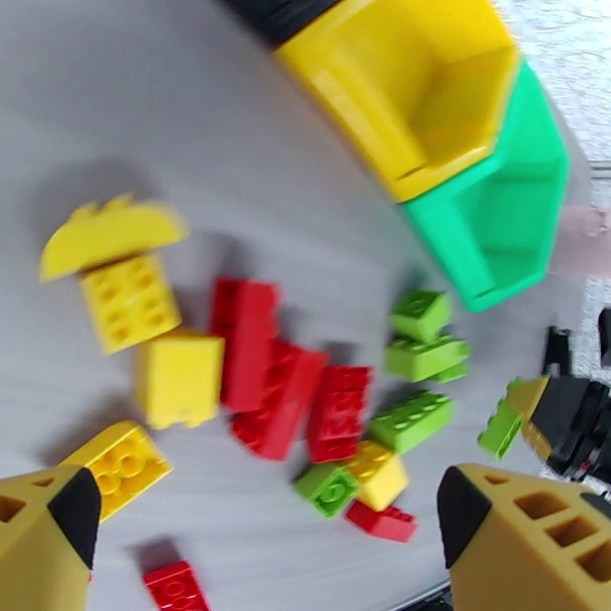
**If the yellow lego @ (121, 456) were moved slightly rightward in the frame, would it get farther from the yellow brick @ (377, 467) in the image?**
no

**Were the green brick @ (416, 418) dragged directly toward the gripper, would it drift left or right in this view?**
left

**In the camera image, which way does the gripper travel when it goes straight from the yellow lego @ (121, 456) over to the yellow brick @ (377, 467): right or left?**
right

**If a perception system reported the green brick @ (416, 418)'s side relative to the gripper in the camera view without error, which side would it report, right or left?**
right

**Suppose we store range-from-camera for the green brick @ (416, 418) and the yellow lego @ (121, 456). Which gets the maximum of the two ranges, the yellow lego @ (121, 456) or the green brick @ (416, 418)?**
the green brick

